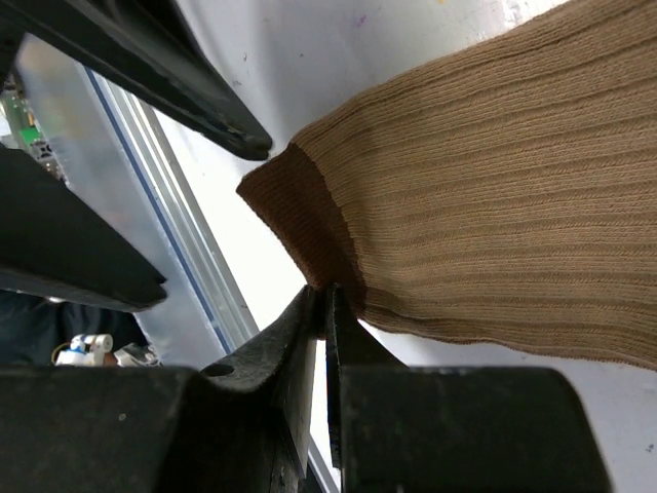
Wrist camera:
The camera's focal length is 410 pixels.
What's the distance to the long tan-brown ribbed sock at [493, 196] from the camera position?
~9.7 cm
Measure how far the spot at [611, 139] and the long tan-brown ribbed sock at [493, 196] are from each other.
~2.7 cm
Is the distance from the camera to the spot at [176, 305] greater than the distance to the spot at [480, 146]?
Yes
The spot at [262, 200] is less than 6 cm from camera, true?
No
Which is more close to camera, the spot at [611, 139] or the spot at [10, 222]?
The spot at [611, 139]
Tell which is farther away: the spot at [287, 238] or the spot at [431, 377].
The spot at [287, 238]
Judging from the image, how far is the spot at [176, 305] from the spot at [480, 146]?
~39.2 cm
